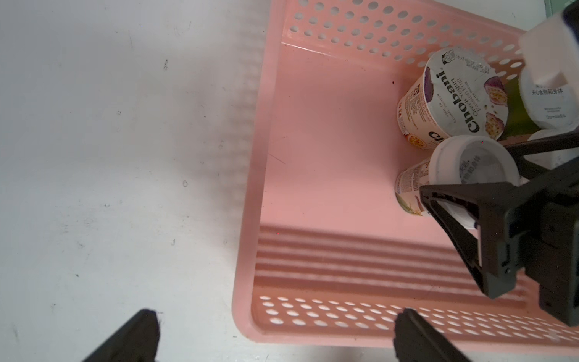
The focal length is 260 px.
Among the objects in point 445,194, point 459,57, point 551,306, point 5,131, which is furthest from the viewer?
point 459,57

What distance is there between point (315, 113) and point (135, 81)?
0.573 feet

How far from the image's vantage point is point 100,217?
8.13 inches

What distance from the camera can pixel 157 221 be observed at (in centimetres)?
21.7

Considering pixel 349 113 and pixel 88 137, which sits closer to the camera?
pixel 88 137

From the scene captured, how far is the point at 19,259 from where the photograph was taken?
18.9 cm

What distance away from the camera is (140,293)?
206 millimetres

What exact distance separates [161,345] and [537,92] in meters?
0.397

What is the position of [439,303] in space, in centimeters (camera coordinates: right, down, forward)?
(15.0, 11.5, 26.9)

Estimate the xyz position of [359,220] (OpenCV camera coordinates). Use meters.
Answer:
(0.069, 0.037, 0.261)

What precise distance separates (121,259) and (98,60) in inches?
6.66

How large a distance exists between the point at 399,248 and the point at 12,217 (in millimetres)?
338

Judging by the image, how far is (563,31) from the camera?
0.119 meters

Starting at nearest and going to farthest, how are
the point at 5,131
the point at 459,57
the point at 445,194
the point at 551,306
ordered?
the point at 551,306
the point at 445,194
the point at 5,131
the point at 459,57

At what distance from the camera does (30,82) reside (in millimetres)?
208

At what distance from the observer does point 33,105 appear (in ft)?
0.677

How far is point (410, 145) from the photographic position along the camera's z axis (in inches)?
11.35

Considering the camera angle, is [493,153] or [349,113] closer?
[493,153]

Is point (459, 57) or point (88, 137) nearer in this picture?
point (88, 137)

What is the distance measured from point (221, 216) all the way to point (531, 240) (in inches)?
8.07

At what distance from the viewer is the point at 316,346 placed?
0.235 metres

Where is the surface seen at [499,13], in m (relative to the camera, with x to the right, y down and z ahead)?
(0.293, -0.220, 0.367)

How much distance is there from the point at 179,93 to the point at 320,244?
189 millimetres
